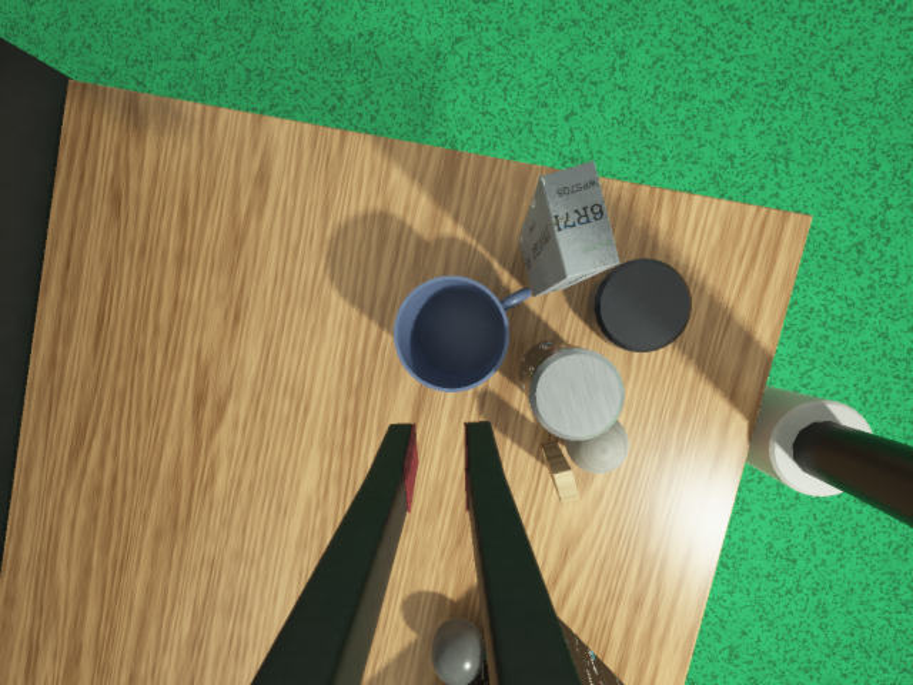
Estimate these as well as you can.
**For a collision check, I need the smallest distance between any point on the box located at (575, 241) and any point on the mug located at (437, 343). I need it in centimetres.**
0.6

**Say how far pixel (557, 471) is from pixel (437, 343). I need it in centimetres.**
16.7

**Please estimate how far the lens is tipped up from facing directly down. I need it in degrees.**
6

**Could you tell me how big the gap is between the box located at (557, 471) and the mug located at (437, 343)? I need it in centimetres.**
9.4

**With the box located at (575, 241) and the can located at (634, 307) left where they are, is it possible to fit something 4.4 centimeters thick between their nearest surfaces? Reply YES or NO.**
NO.

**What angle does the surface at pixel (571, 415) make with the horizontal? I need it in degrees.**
0

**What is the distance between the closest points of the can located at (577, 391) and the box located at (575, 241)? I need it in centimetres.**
4.5

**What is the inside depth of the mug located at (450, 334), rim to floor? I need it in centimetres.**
8.7

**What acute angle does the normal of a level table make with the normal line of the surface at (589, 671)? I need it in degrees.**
90

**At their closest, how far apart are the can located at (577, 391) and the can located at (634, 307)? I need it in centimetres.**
2.5

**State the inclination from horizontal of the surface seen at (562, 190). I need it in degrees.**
0

